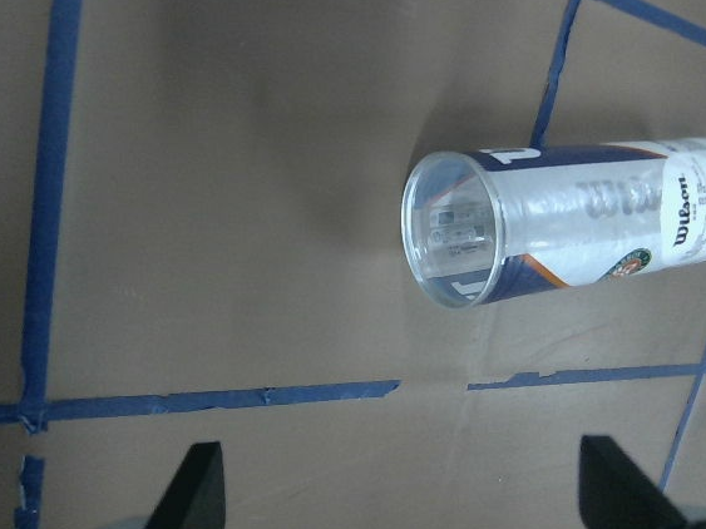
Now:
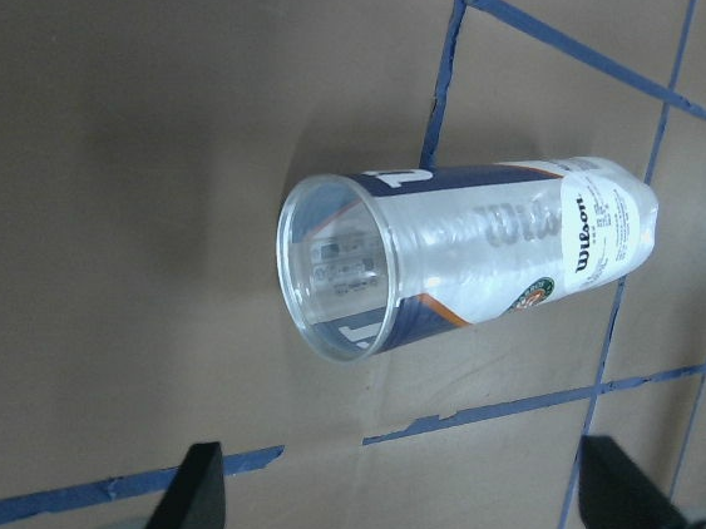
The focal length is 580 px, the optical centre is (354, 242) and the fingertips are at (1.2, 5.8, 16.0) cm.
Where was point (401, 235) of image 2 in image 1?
[509, 204]
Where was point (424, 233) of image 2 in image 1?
[529, 203]
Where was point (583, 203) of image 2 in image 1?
[686, 182]
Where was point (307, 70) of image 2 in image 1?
[434, 62]
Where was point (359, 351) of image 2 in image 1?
[467, 301]
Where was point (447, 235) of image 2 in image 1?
[549, 205]
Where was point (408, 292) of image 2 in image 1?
[512, 252]
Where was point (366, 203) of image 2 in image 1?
[480, 177]
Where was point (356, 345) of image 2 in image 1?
[465, 297]
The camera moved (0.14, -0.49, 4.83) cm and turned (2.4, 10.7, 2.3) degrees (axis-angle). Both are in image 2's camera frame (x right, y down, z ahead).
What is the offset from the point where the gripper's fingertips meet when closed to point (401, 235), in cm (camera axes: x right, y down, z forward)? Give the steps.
In image 1: (509, 204)
Lens distortion: small, but the parallax is too slight for a reliable depth
Depth by eye ≈ 20.7 cm
Right of the camera = (x - centre x) × depth / focal length = (401 - 354) × 20.7 / 580 = 1.7 cm
Down from the camera = (y - centre y) × depth / focal length = (235 - 242) × 20.7 / 580 = -0.2 cm
From the fingertips = (right, down, depth) - fingertips = (1.7, -0.2, 20.7) - (1.2, 5.8, 16.0) = (0.5, -6.0, 4.7) cm
Would the fingertips close on that exact spot? no
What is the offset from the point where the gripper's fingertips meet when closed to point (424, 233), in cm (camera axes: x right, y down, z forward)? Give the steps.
In image 1: (529, 203)
Lens distortion: small
Without the rotation = (529, 203) rotated by (-2.4, -10.7, -2.3) degrees = (415, 224)
Parallax in x = 415 - 424 = -9 px, too small to triangulate
Depth by eye ≈ 21.3 cm
Right of the camera = (x - centre x) × depth / focal length = (424 - 354) × 21.3 / 580 = 2.6 cm
Down from the camera = (y - centre y) × depth / focal length = (233 - 242) × 21.3 / 580 = -0.3 cm
From the fingertips = (right, down, depth) - fingertips = (2.6, -0.3, 21.3) - (1.2, 5.8, 16.0) = (1.4, -6.1, 5.3) cm
Would the fingertips close on that exact spot? no
